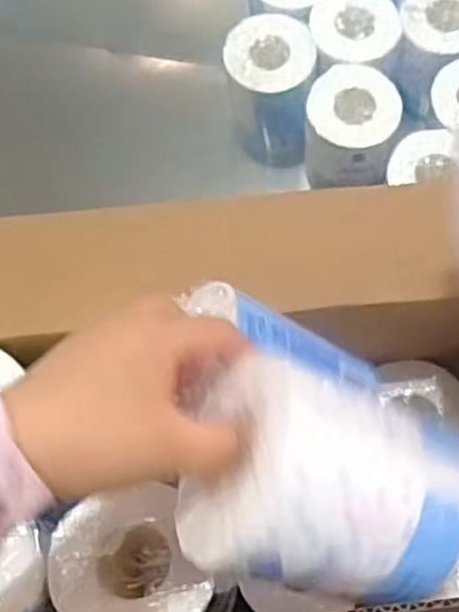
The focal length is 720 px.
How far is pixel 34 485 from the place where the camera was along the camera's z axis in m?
0.274

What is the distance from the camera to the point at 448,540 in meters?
0.300

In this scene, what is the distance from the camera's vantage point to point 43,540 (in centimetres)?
43.4

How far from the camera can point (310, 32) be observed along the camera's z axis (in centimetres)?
84.5

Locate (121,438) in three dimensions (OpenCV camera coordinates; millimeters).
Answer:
(-42, 54, 290)

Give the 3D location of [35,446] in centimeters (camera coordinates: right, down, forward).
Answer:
(-7.2, 5.4, 27.8)

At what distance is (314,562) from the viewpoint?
0.282 metres

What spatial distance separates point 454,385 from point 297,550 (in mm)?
303

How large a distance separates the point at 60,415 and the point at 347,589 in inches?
5.57

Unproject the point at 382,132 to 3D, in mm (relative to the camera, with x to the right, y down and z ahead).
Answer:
(165, -178, 790)

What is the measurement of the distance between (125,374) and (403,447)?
12.1 centimetres

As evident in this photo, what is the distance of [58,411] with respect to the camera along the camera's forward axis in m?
0.289

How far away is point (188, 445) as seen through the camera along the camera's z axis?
0.976 ft

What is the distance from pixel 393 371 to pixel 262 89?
36.0 cm

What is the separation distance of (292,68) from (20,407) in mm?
635

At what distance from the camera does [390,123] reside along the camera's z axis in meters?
0.793

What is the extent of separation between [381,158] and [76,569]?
55.0 cm

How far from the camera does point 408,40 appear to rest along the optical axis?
834 mm
